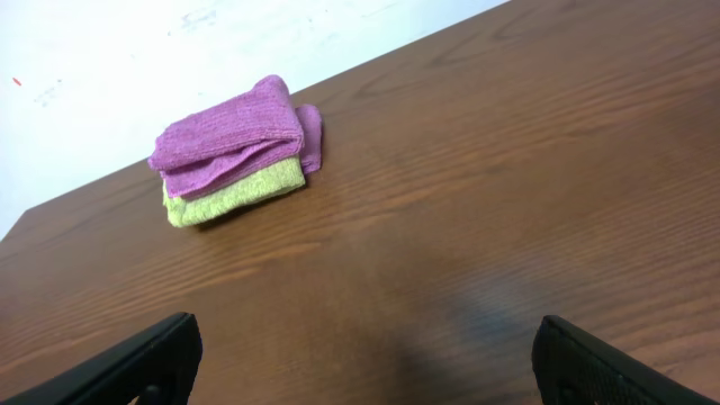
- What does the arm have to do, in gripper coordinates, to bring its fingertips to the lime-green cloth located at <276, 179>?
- Left 3.5in / down 2.8in / forward 10.8in.
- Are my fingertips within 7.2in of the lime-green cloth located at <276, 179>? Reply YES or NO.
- NO.
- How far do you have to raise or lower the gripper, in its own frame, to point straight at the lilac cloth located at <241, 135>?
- Down 1.0in.
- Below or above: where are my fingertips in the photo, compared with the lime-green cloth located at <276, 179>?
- Below.
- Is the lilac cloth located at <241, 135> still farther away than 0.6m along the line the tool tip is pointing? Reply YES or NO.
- NO.
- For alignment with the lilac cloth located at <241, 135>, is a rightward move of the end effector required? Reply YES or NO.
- NO.
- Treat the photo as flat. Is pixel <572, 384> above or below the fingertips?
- Below.
